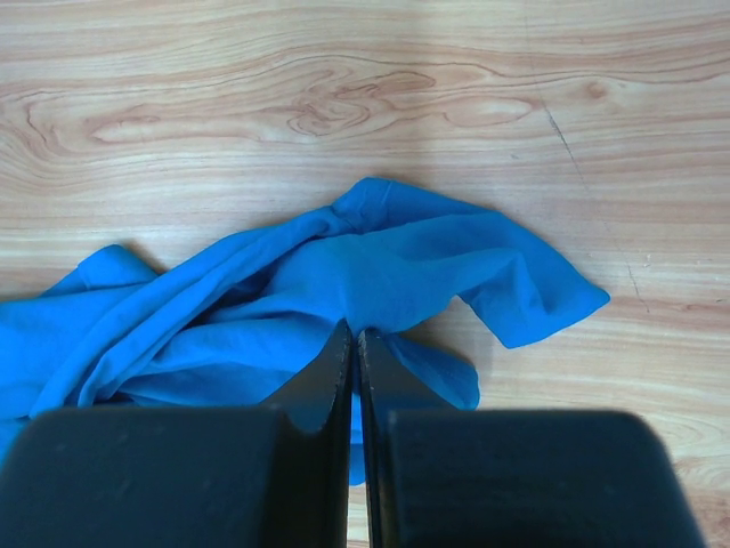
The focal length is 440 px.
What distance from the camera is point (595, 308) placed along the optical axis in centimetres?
23.5

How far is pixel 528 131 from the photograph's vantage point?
22.8 centimetres

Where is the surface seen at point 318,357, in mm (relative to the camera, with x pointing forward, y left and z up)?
(107, 10, -21)

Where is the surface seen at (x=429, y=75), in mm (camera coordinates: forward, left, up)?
(228, -36, 102)

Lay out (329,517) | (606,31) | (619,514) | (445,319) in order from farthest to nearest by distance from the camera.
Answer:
(445,319), (606,31), (329,517), (619,514)

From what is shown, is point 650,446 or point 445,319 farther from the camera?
point 445,319

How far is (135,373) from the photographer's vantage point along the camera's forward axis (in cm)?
25.9

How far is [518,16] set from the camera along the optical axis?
215 millimetres

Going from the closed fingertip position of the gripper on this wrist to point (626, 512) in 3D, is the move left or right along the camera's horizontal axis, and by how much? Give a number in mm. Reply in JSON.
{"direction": "right", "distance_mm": 18}

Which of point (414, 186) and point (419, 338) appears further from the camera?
point (419, 338)

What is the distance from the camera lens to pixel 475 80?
0.226 metres

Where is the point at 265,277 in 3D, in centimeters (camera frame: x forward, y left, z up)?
(25.7, 5.5, -0.3)

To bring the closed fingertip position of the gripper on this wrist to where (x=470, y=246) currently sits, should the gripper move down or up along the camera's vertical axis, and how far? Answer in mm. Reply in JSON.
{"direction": "up", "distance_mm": 34}

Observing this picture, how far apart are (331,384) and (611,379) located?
9.04 inches

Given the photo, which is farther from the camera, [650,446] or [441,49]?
[441,49]

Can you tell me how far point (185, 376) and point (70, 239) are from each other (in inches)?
4.71

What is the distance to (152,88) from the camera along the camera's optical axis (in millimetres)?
253

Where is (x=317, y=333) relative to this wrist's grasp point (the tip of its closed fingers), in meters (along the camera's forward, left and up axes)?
(0.085, 0.021, -0.012)

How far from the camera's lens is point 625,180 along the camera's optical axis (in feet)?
0.745

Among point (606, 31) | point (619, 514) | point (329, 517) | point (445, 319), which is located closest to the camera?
point (619, 514)

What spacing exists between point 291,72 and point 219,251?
0.351ft

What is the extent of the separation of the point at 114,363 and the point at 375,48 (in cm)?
22.8

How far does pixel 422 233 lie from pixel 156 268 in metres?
0.174

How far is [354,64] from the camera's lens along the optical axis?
23.3cm

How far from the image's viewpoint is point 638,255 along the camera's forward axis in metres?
0.236

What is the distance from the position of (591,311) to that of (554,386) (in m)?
0.056

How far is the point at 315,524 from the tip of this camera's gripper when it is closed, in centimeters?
9.3
